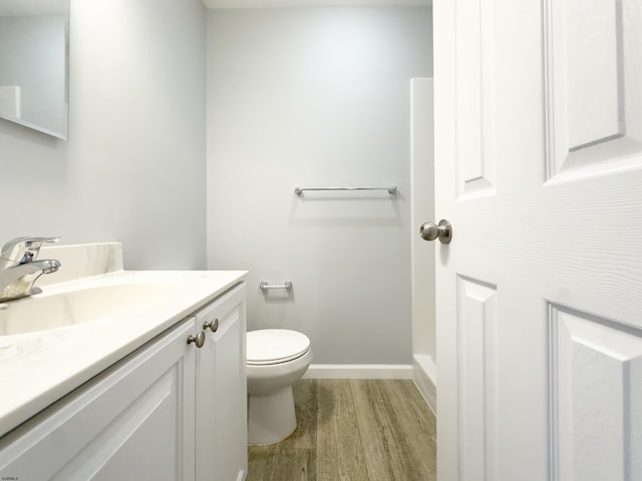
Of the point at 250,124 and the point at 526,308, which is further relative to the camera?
the point at 250,124

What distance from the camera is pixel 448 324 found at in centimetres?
68

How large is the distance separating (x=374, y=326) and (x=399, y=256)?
18.8 inches

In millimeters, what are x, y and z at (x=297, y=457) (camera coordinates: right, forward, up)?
(-97, 1155, -892)

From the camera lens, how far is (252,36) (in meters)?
1.77

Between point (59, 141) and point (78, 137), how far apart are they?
2.8 inches

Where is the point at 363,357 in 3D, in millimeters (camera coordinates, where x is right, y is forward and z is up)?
(274, 1807, -751)

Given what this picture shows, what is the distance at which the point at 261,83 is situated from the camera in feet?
5.84

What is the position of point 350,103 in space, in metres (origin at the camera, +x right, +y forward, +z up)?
(0.19, 1.79, 0.87)

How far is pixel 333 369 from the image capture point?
70.5 inches

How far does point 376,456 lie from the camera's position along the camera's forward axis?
1160 millimetres

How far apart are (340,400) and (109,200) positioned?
4.77ft

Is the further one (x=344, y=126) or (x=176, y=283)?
(x=344, y=126)

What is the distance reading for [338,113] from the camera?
70.4 inches

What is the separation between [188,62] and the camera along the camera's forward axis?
61.3 inches

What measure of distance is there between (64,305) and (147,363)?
1.50 ft

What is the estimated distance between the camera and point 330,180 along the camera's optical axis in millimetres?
1797

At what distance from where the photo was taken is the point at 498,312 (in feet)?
1.65

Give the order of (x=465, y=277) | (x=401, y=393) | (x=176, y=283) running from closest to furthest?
(x=465, y=277) < (x=176, y=283) < (x=401, y=393)

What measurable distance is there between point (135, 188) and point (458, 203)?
1.18 m

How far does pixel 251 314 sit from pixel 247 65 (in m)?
1.58

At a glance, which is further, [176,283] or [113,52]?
[113,52]

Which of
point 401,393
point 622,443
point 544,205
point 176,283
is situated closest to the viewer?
point 622,443
